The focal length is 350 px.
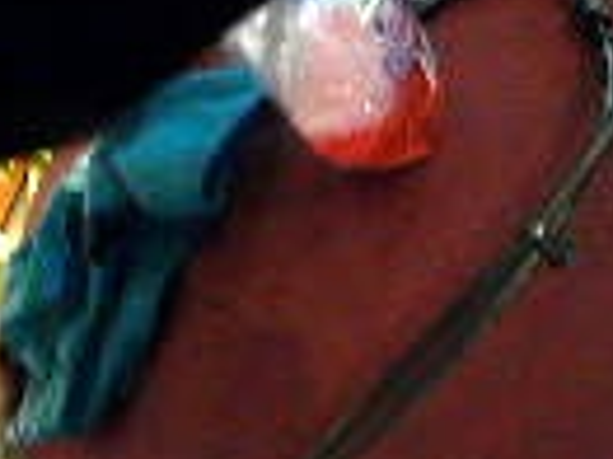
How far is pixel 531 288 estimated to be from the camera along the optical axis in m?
0.111

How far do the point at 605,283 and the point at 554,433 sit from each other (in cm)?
5.3

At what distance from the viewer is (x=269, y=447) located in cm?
13.5

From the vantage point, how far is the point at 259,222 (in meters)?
0.195

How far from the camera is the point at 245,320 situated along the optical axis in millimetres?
171

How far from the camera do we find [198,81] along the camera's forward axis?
222 millimetres

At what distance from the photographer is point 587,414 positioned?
8.3 cm

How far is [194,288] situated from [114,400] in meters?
0.089

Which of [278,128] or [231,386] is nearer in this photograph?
[231,386]

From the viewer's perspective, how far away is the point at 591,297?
9.8 centimetres

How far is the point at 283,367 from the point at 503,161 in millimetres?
129

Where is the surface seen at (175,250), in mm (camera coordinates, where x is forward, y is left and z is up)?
(208, 80, -12)

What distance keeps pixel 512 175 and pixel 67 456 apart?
13.55 inches

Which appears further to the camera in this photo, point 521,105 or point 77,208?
point 77,208

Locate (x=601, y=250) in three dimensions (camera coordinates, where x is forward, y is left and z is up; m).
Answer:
(0.102, -0.103, -0.004)

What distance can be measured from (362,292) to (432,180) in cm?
5.7

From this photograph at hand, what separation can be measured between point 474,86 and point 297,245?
117mm

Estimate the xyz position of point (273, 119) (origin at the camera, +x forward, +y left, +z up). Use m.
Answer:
(0.229, 0.021, 0.073)

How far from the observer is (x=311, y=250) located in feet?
0.554

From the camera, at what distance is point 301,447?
0.128 m
